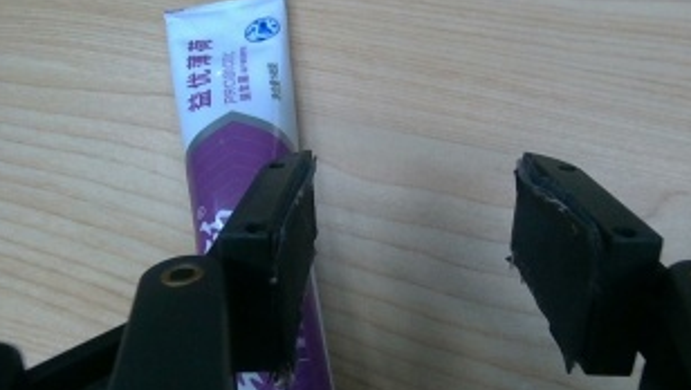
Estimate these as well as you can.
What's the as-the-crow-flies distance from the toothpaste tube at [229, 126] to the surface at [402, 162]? 5.6 cm.
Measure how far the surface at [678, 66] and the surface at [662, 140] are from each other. 3.3 cm.
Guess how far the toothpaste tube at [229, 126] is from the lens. 14.6 cm.
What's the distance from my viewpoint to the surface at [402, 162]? 16.0 cm.
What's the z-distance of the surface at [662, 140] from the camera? 15.5 cm.
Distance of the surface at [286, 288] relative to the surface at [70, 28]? 17.2 cm.
